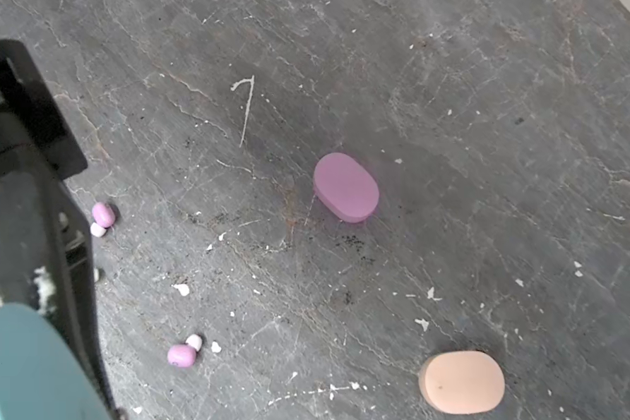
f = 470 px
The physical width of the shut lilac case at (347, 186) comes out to 0.060 m.
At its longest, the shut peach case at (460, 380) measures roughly 0.064 m.
